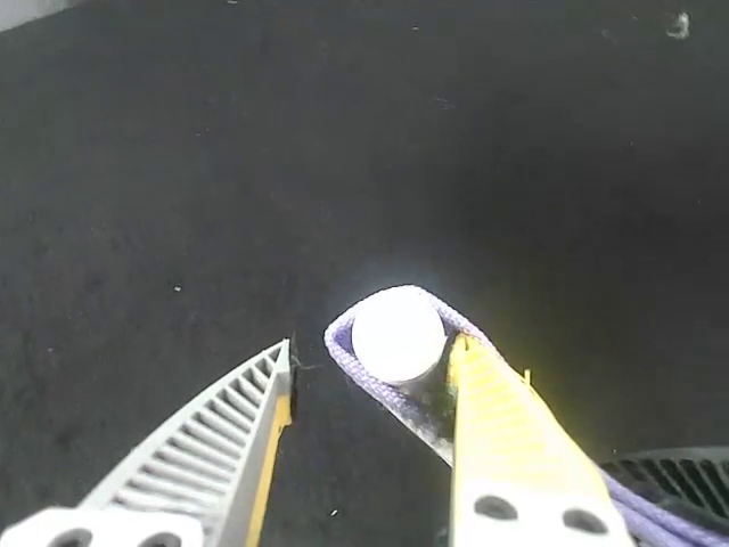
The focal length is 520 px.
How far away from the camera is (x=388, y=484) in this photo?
31.0cm

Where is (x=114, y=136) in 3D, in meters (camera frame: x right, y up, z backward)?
(-0.163, 0.092, -0.359)

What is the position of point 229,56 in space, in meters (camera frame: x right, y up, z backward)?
(-0.085, 0.151, -0.368)

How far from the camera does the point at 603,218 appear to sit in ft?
1.10

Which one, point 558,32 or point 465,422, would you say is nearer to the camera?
point 465,422

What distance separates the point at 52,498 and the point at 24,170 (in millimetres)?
217

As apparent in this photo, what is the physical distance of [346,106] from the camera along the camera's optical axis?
358mm

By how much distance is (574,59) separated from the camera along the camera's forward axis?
0.36m

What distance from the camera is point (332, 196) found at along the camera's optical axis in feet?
1.14

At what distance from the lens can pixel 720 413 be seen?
307 millimetres

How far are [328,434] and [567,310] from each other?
16.8cm

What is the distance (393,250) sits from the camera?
13.27 inches

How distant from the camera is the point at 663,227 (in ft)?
1.09

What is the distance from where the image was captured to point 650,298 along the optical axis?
32.4 cm

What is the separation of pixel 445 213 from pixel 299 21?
176mm

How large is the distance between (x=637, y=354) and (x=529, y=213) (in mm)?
109

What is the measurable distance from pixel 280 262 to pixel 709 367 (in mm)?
272

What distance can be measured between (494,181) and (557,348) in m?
0.11

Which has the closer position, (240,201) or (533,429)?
(533,429)

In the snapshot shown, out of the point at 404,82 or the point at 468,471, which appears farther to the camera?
the point at 404,82

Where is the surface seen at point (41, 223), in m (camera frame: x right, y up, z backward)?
(-0.208, 0.030, -0.349)
